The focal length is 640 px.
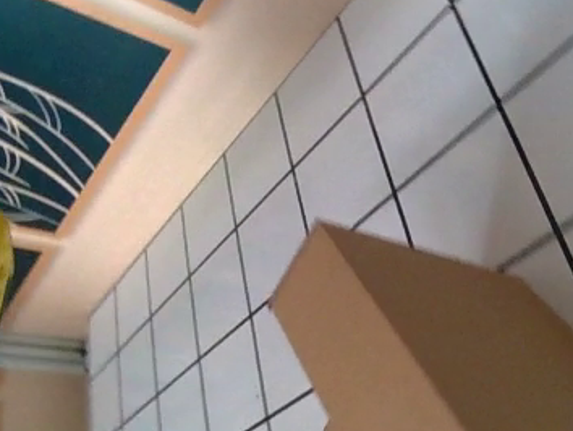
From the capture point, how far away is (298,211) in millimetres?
569

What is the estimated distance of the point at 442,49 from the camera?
1.532ft

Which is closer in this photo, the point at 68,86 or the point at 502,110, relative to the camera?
the point at 502,110

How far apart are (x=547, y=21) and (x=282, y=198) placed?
10.94 inches

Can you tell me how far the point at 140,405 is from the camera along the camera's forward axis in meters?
0.75

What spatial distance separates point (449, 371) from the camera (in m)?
0.23

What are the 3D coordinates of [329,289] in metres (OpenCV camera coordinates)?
(0.018, 0.031, 0.266)

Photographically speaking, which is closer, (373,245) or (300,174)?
(373,245)

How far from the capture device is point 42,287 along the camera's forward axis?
870 mm

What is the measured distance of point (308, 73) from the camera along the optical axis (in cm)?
60.5

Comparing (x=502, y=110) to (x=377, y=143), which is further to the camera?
(x=377, y=143)

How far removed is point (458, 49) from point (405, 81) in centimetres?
5.1

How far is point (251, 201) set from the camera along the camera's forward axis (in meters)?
0.64

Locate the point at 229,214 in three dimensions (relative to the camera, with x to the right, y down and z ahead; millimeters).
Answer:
(-59, 0, 672)

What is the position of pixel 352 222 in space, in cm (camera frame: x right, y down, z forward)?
(5.2, 0.6, 50.7)

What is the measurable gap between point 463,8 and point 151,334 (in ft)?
1.66

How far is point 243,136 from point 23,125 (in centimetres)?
21.4

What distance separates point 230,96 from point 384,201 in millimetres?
232

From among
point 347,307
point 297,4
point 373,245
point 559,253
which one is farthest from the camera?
point 297,4

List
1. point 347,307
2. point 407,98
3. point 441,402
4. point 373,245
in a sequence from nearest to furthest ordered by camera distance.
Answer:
point 441,402
point 347,307
point 373,245
point 407,98

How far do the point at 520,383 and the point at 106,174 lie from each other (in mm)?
556

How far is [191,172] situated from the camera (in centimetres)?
72.7

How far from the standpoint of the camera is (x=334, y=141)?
0.55 meters
